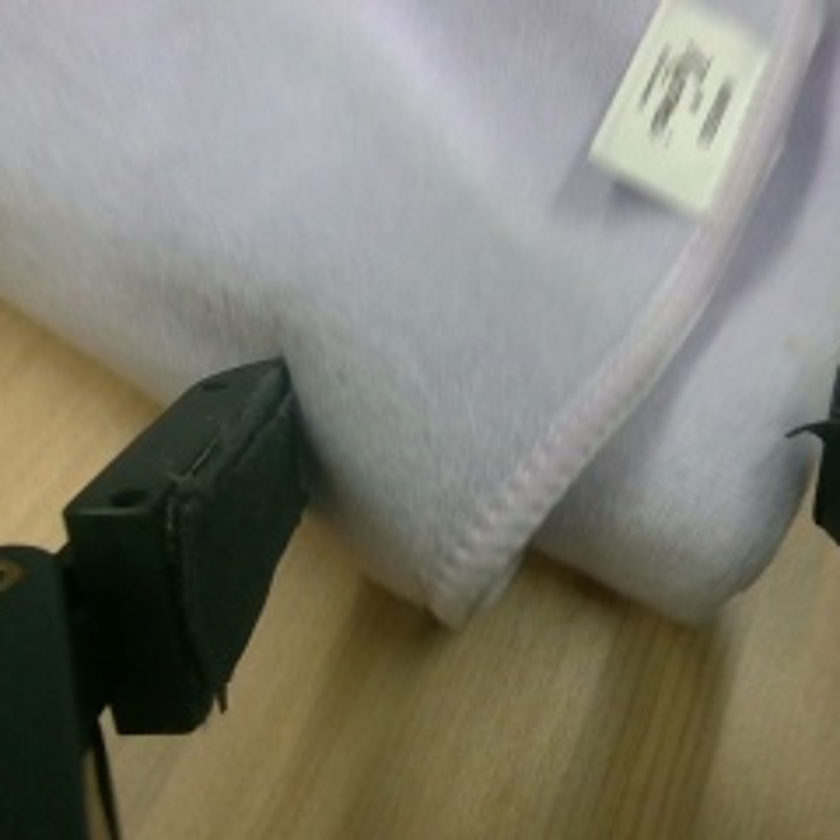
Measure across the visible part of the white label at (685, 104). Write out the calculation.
Actual span ≈ 1.6 cm
Endpoints: (628, 76), (737, 130)
Span in pixels = sqrt((737 - 628)^2 + (130 - 76)^2) = 122 px
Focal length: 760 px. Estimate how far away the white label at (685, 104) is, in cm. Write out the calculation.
Depth = focal length * actual span / span in pixels = 760 * 1.6 / 122 = 10.0 cm
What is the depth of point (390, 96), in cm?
10.2
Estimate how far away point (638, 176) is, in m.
0.092
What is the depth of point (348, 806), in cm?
10.8
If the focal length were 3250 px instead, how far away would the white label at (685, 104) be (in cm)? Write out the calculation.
Depth = focal length * actual span / span in pixels = 3250 * 1.6 / 122 = 42.6 cm
